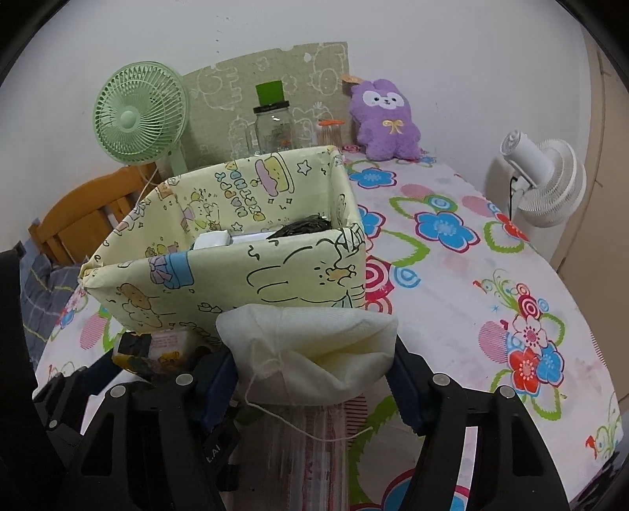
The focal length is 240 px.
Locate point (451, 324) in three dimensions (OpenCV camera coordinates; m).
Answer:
(0.109, 0.043, 0.164)

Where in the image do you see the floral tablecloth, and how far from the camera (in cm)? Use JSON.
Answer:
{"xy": [451, 275], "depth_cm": 20.0}

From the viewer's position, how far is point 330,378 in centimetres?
9.1

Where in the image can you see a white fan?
(542,177)

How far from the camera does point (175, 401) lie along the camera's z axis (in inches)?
2.33

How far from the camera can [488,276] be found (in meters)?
0.191

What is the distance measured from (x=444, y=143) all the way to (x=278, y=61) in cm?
48.7

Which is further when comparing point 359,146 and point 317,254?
point 359,146

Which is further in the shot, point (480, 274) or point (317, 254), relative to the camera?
point (480, 274)

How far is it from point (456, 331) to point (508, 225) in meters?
0.208

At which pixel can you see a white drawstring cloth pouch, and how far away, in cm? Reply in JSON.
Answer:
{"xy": [314, 346], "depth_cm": 9.7}

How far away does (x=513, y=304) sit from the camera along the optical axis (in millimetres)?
161

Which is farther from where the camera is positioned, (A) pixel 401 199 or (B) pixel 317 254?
(A) pixel 401 199

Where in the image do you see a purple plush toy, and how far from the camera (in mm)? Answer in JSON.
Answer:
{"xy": [385, 122], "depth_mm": 404}

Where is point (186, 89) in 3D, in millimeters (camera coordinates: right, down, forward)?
(-226, -322, 298)

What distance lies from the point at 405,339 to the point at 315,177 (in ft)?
0.550

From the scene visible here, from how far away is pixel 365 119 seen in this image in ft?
1.392

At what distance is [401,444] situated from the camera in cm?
10.9

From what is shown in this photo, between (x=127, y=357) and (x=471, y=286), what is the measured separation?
28.2 centimetres

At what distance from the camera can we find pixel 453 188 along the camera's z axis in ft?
1.080

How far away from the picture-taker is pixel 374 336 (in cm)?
9.9
